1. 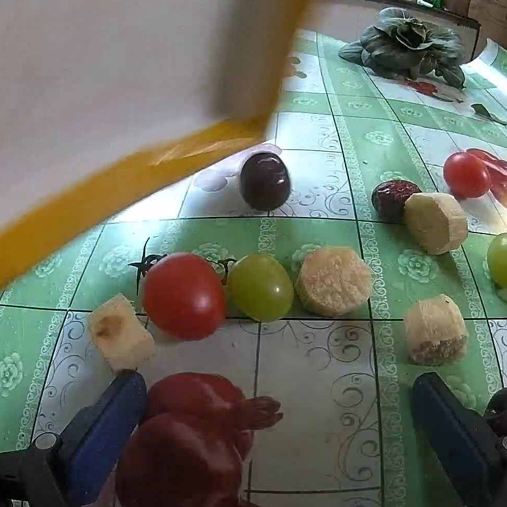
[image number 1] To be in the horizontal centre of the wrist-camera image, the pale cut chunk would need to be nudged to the left.
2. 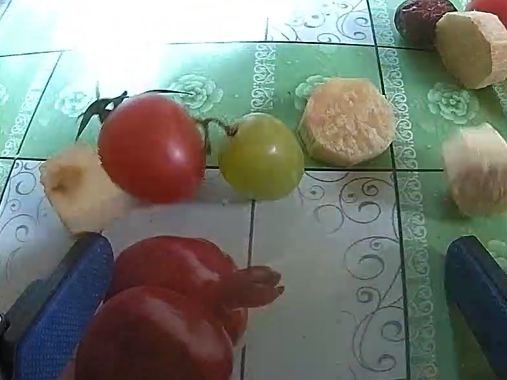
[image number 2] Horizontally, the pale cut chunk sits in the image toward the left.
